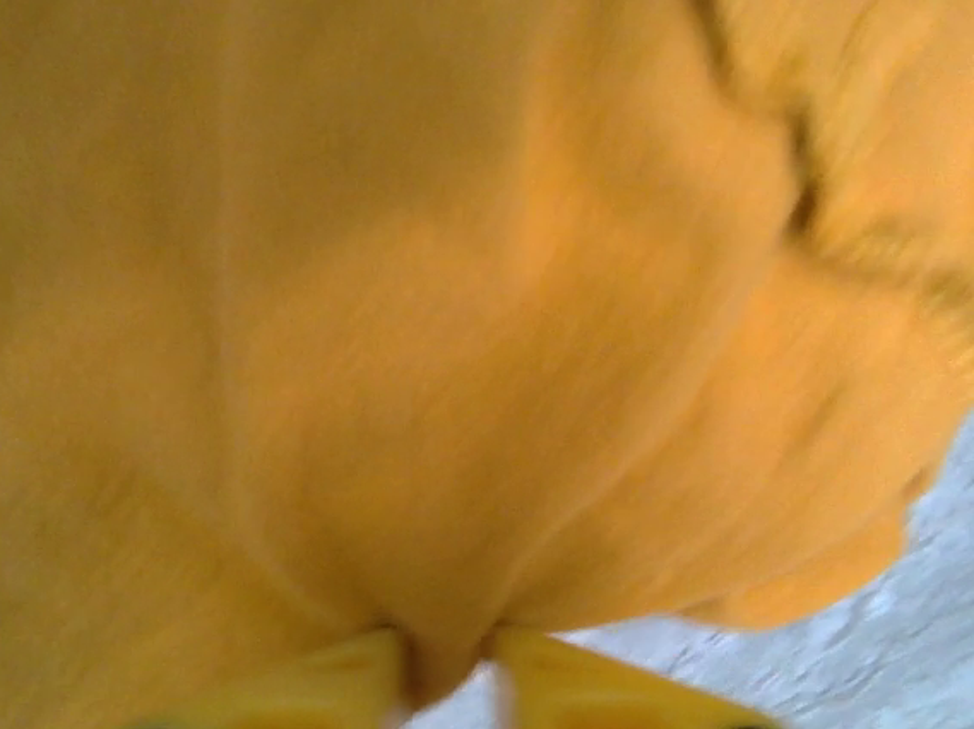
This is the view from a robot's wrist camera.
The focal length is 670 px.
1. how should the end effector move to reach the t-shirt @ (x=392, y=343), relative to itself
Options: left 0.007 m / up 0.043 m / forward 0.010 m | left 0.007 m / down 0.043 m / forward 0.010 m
left 0.007 m / up 0.043 m / forward 0.010 m
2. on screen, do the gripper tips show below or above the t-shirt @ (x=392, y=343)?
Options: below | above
below
